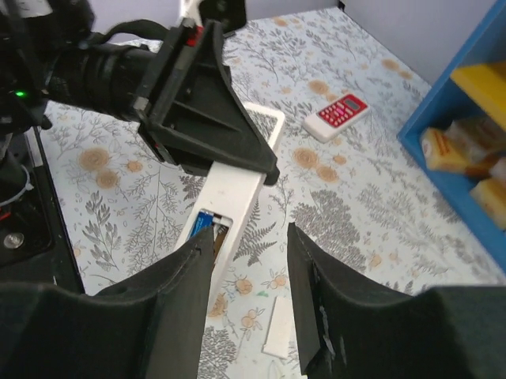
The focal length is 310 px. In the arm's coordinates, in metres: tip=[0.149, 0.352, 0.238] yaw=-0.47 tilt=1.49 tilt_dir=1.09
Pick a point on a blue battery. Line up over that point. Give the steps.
Blue battery: pixel (204, 219)
Going straight down, the gripper lands at: (223, 329)
Offset right in the image: about -0.024 m
Offset up in the image: about 0.030 m
Image right, in the arm's axes = (cos(yaw), sin(yaw)) = (cos(-0.47), sin(-0.47)) = (0.892, -0.453)
Image up, in the arm's axes = (-sin(yaw), cos(yaw)) = (0.453, 0.892)
Move = offset right * image right + offset up * image up = -0.024 * (0.892, -0.453) + 0.030 * (0.453, 0.892) = (-0.008, 0.038) m
Goal = tip + move = (0.149, 0.352) + (-0.008, 0.038) = (0.141, 0.390) m
Length of the move = sqrt((-0.008)^2 + 0.038^2) = 0.039 m
Lined up to begin with (within 0.02 m)? 0.039 >= 0.02, so no
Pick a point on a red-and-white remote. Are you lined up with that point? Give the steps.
Red-and-white remote: pixel (329, 121)
Going straight down, the gripper lands at: (223, 329)
Offset right in the image: about 0.150 m
Offset up in the image: about 0.316 m
Image right, in the arm's axes = (cos(yaw), sin(yaw)) = (cos(-0.47), sin(-0.47)) = (0.892, -0.453)
Image up, in the arm's axes = (-sin(yaw), cos(yaw)) = (0.453, 0.892)
Move = offset right * image right + offset up * image up = 0.150 * (0.892, -0.453) + 0.316 * (0.453, 0.892) = (0.277, 0.214) m
Goal = tip + move = (0.149, 0.352) + (0.277, 0.214) = (0.426, 0.566) m
Length of the move = sqrt(0.277^2 + 0.214^2) = 0.350 m
Lined up (within 0.02 m)? 0.350 >= 0.02, so no
